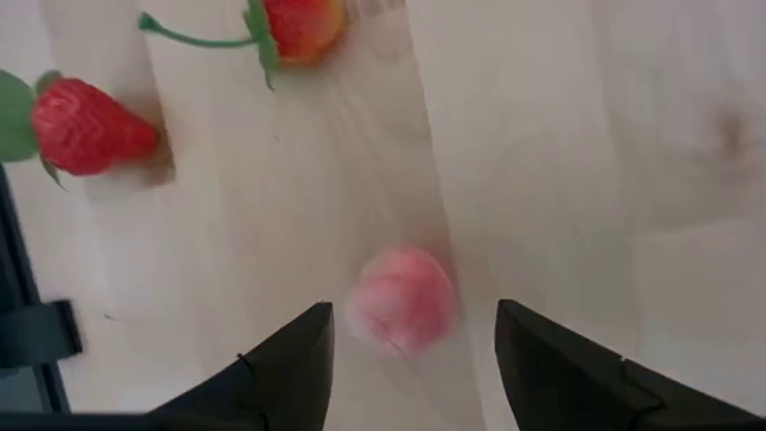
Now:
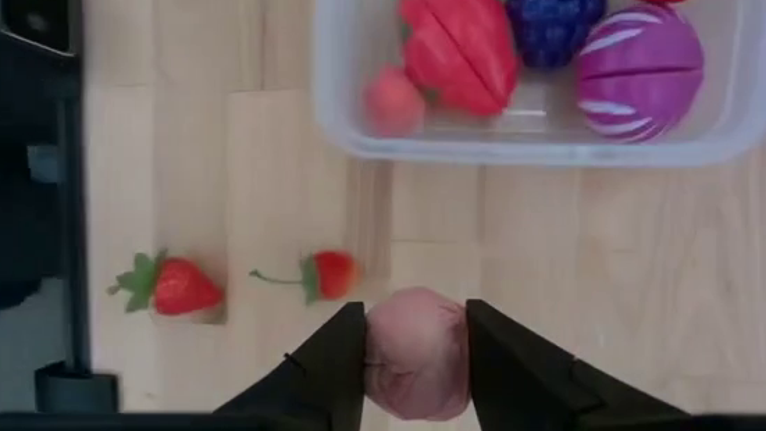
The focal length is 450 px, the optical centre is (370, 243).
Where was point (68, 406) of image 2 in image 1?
[18, 351]
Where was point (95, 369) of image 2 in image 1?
[43, 297]
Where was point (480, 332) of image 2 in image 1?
on the gripper
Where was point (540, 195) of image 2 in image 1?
out of view
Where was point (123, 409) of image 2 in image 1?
[85, 345]
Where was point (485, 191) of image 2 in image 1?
out of view
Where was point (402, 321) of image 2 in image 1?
moved
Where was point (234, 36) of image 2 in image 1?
out of view
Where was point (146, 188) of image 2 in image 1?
[34, 11]
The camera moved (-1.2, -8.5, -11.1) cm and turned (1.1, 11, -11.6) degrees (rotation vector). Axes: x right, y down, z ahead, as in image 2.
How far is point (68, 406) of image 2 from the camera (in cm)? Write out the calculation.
Match in image 1: (18, 351)
Lens distortion: small
Corrected for the turn = (18, 351) rotated by (-1.1, -11, 11.6) degrees = (-170, 285)
Parallax in x = -170 - 68 = -238 px
Pixels from centre = -170 - 370 = -540 px
Depth = (focal length * move right - pixels from centre * move ahead) / parallax = (450 * (-1.2) - (-540) * (-11.1)) / (-238) = (-540 - 5994) / (-238) = -6534 / (-238) = 27.5 cm
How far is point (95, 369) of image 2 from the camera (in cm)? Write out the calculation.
Match in image 1: (43, 297)
Lens distortion: small
Corrected for the turn = (43, 297) rotated by (-1.1, -11, 11.6) degrees = (-119, 227)
Parallax in x = -119 - 95 = -214 px
Pixels from centre = -119 - 370 = -489 px
Depth = (focal length * move right - pixels from centre * move ahead) / parallax = (450 * (-1.2) - (-489) * (-11.1)) / (-214) = (-540 - 5427.9) / (-214) = -5967.9 / (-214) = 27.9 cm
